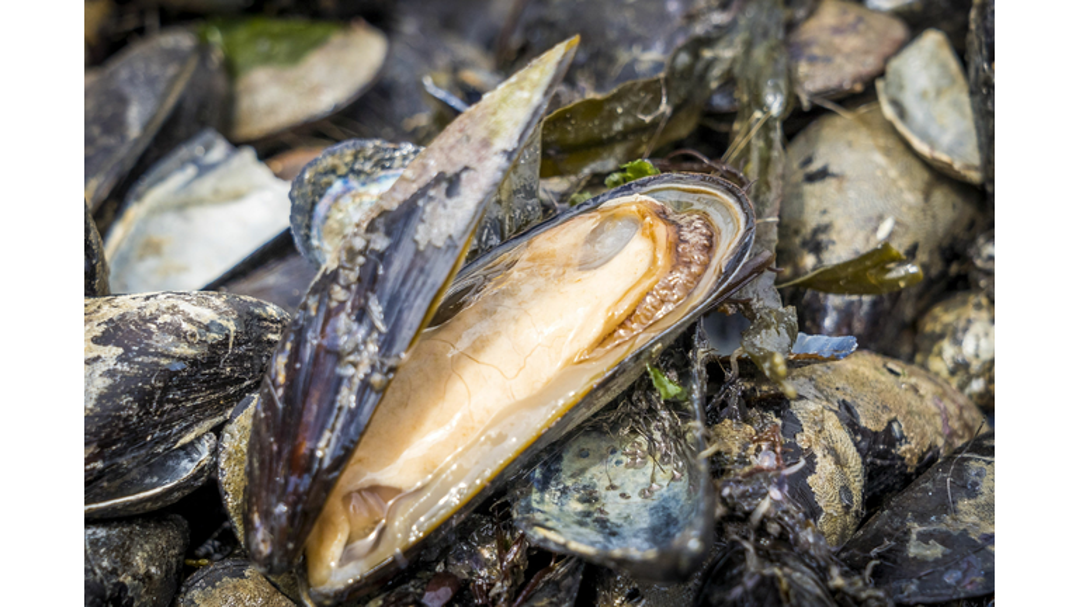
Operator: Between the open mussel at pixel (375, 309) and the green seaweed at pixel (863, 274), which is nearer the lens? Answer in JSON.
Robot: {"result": "open mussel"}
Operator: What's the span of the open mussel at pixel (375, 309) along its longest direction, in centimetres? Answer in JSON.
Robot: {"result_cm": 6.0}
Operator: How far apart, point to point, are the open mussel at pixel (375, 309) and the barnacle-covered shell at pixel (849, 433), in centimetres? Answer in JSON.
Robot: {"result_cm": 6.3}
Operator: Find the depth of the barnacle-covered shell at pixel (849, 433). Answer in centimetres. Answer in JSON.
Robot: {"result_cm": 9.7}
